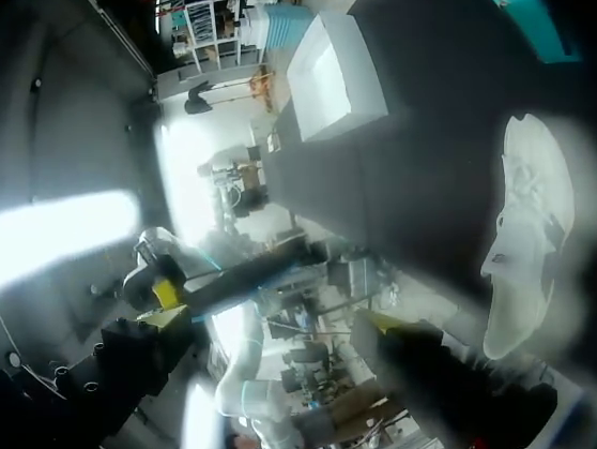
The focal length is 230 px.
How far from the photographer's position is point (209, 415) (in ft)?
8.930

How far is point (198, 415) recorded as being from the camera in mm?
2560

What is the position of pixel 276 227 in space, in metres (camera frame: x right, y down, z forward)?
(-0.466, 0.067, 4.780)

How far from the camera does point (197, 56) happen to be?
3.239 metres

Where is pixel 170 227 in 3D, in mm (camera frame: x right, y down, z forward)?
(-2656, 55, 4181)

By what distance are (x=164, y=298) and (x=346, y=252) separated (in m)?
2.102

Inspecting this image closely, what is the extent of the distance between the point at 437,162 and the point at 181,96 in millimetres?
5273

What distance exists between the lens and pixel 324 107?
2.281ft

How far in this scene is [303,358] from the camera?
3566 mm

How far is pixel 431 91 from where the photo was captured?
0.984 ft

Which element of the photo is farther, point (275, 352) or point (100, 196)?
point (275, 352)

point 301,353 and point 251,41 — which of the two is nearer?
point 251,41

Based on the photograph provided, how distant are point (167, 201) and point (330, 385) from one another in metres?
4.875

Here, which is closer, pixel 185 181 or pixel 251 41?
pixel 251 41

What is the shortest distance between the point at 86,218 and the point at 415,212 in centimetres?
347.4

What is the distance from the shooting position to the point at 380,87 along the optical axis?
0.426m

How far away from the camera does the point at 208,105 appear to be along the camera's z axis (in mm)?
3967
